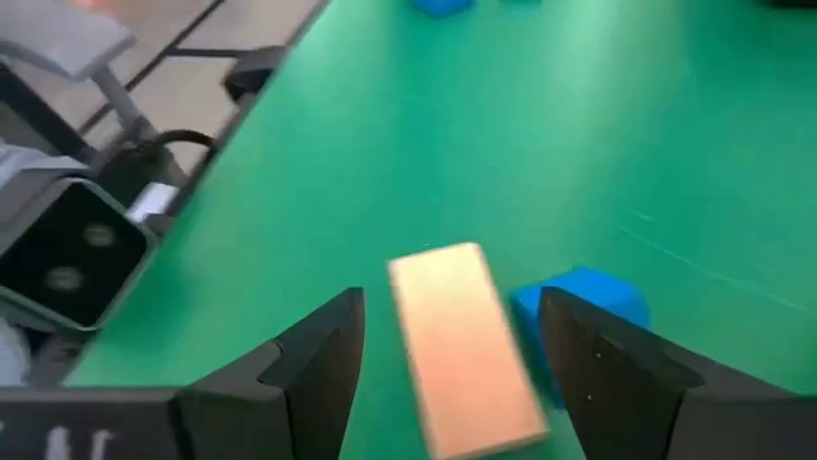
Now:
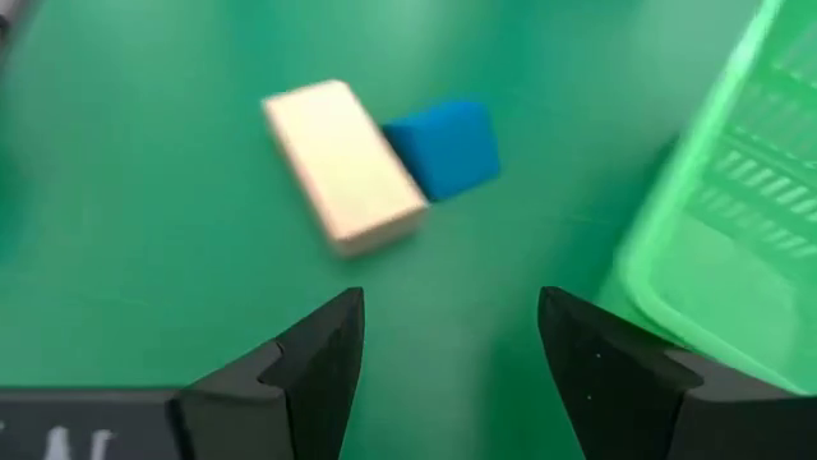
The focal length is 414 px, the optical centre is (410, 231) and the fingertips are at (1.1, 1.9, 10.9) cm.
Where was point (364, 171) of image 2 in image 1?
[480, 373]
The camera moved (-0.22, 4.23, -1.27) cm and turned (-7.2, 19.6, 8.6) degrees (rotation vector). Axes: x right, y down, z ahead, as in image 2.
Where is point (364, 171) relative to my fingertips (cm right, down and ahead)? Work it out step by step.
In image 1: (480, 373)
Lens distortion: small
Corrected for the turn = (480, 373) rotated by (7.2, -19.6, -8.6) degrees = (353, 315)
Shift in y = 315 − 171 = 144 px
Pixels from centre = 315 − 231 = 84 px
Depth = (focal length × move down − pixels from centre × move ahead) ÷ shift = (414 × 4.23 − 84 × (-1.27)) ÷ 144 = (1751.22 − (-106.68)) ÷ 144 = 1857.9 ÷ 144 = 12.9 cm
Right of the camera = (x − centre x) × depth ÷ focal length = (364 − 410) × 12.9 ÷ 414 = -1.4 cm
Down from the camera = (y − centre y) × depth ÷ focal length = (171 − 231) × 12.9 ÷ 414 = -1.9 cm
From the fingertips = (right, down, depth) − fingertips = (-1.4, -1.9, 12.9) − (1.1, 1.9, 10.9) = (-2.5, -3.8, 2.0) cm
Would closing now pinch that exact spot? no
